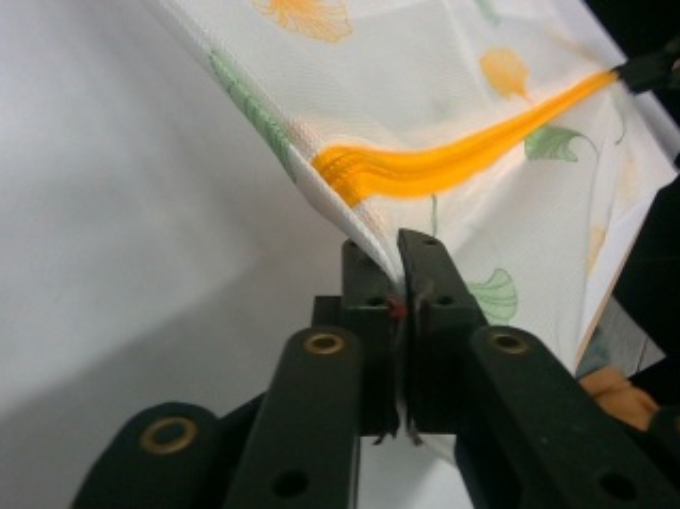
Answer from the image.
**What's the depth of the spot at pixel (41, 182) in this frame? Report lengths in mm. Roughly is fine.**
About 109mm

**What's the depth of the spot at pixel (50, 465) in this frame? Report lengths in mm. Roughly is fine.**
About 88mm

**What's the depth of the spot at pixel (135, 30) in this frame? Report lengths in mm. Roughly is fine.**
About 144mm

